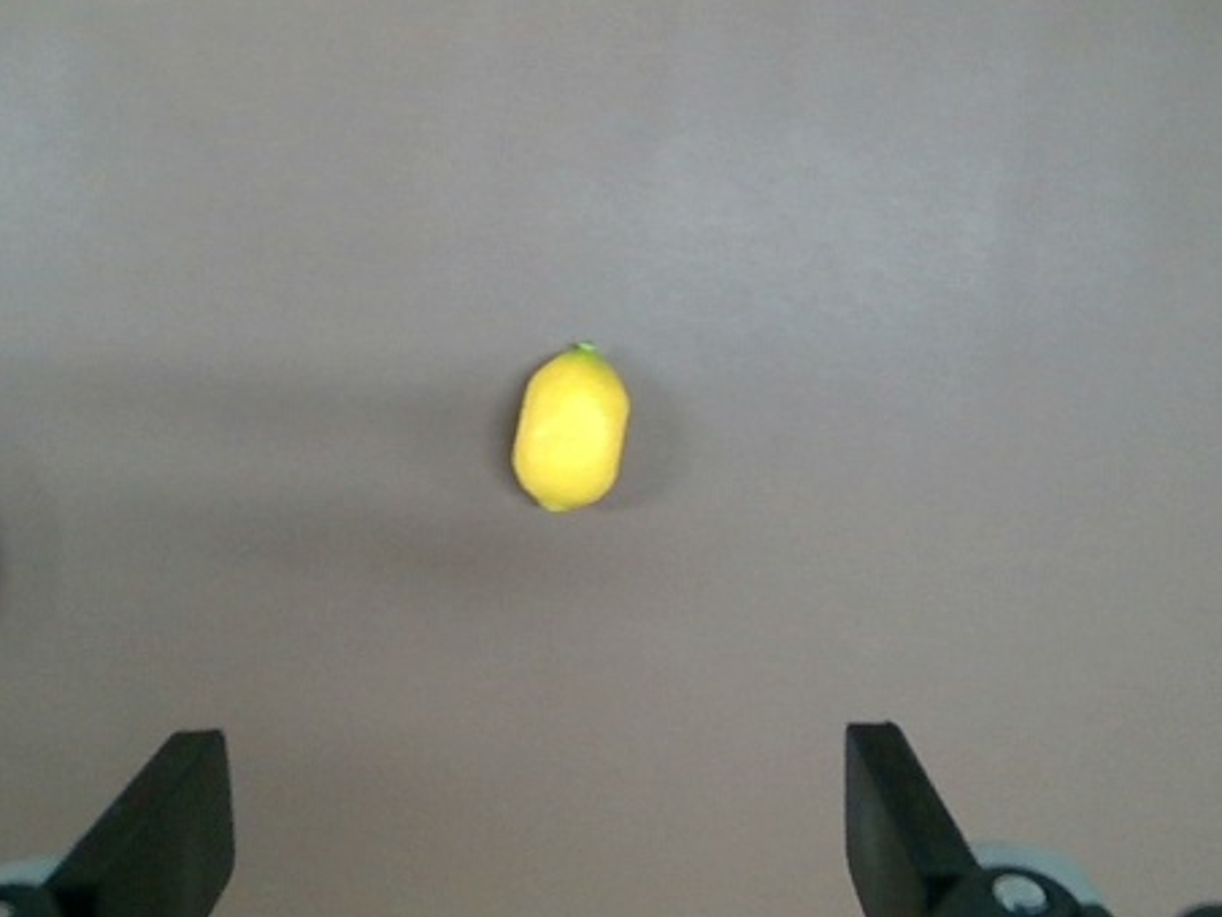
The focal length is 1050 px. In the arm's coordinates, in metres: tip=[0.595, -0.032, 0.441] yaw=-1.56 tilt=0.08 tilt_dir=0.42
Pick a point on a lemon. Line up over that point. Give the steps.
Lemon: pixel (569, 442)
Going straight down, the gripper lands at: (605, 438)
Gap right in the picture ≈ -0.020 m
Gap up in the picture ≈ -0.002 m
Picture right, in the arm's axes = (cos(yaw), sin(yaw)) = (cos(-1.56), sin(-1.56)) = (0.011, -1.000)
Picture up, in the arm's axes = (-sin(yaw), cos(yaw)) = (1.000, 0.011)
Move = gap right × picture right + gap up × picture up = -0.020 × (0.011, -1.000) + (-0.002) × (1.000, 0.011) = (-0.002, 0.020) m
Goal = tip + move = (0.595, -0.032) + (-0.002, 0.020) = (0.593, -0.012) m
Length of the move = √((-0.002)² + 0.020²) = 0.02010 m
Already lined up (within 0.02 m)? 0.02010 ≥ 0.02, so no
